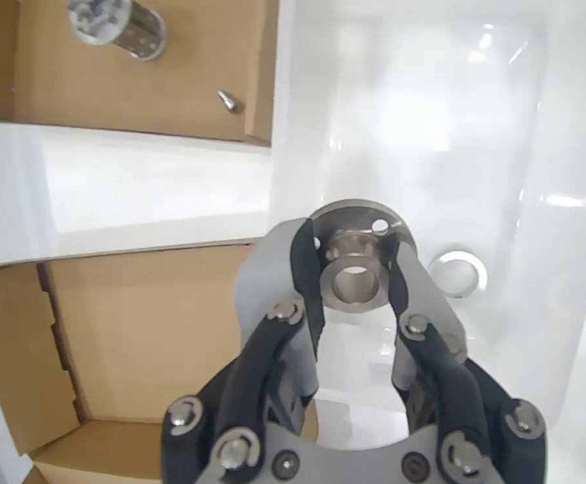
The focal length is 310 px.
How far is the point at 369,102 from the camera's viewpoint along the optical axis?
25.8cm

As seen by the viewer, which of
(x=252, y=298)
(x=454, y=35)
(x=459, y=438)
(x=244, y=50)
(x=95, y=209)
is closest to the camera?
(x=459, y=438)

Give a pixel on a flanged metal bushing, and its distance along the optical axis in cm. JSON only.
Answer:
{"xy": [350, 281], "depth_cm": 13.7}

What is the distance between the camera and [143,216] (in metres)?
0.333

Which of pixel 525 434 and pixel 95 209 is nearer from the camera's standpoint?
pixel 525 434

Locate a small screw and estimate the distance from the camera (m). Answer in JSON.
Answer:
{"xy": [229, 101], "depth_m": 0.273}

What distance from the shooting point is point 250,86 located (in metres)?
0.210

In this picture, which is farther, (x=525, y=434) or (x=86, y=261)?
(x=86, y=261)

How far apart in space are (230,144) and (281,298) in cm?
22.6

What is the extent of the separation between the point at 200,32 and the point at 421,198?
0.242 metres

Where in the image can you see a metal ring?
(459, 274)

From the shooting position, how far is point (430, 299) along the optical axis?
0.094 meters

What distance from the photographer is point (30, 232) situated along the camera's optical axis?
1.216ft

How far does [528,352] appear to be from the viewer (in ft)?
0.839

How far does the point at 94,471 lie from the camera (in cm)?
32.2

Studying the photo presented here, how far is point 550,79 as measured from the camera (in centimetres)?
21.6

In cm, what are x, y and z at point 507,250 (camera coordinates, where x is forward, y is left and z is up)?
(24.6, -18.5, -0.7)

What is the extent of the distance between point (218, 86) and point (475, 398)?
300 millimetres

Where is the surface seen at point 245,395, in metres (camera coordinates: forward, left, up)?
(0.075, 0.011, -0.036)

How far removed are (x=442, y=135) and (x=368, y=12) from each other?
0.118m
